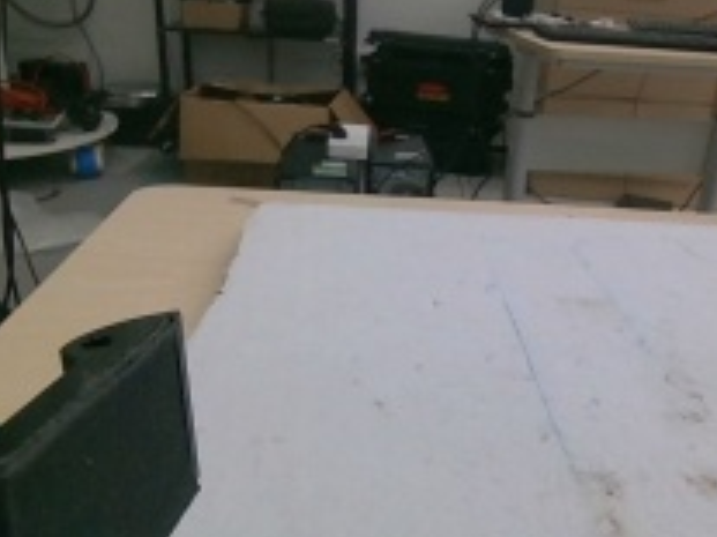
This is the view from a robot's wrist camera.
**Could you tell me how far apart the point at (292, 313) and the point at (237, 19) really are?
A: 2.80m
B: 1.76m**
A

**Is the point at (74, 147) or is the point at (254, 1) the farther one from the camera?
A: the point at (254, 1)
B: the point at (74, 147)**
A

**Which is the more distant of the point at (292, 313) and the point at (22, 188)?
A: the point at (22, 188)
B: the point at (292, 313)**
A

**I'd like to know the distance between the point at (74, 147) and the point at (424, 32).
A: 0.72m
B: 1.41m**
B

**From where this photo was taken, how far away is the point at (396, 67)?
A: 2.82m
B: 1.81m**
A

